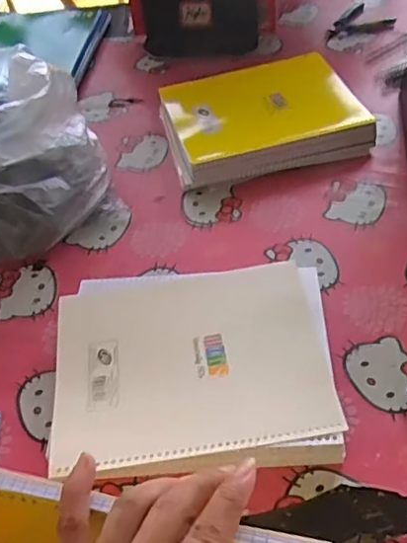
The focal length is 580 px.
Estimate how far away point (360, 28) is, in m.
1.006
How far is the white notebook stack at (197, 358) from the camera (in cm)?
55.2
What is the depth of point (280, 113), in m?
0.779
